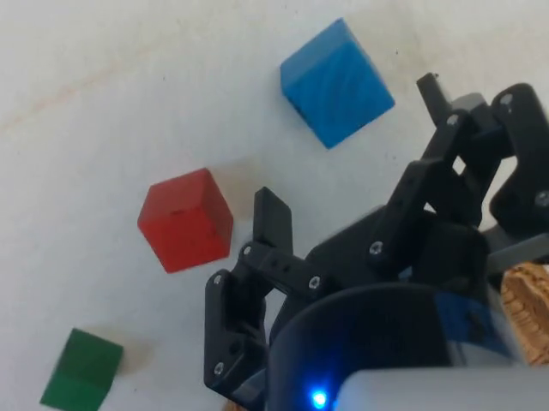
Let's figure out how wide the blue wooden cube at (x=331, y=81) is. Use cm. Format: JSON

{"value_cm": 4.8}

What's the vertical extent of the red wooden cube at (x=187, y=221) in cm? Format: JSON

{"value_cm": 5.2}

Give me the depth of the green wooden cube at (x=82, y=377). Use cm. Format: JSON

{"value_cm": 44.9}

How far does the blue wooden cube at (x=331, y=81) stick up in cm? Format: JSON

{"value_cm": 5.7}

